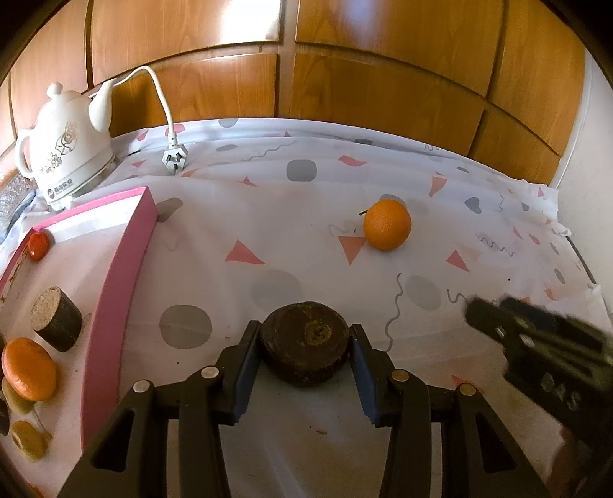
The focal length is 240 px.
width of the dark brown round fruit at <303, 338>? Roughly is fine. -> 0.04 meters
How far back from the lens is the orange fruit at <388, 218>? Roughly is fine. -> 0.16 meters
